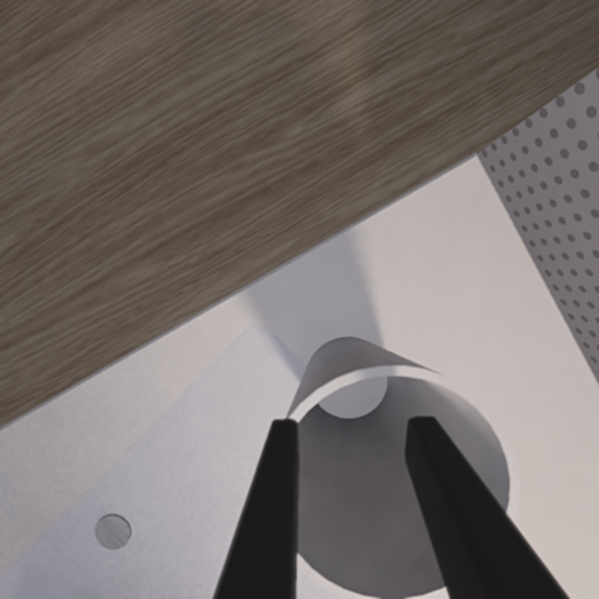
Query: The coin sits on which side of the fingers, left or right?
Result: left
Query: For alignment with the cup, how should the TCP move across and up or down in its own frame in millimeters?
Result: 18 right, 70 down
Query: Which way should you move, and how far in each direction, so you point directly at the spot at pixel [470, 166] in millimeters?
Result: 85 right, 65 up
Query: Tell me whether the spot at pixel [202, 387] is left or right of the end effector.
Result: left
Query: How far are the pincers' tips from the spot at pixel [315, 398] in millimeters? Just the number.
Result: 17
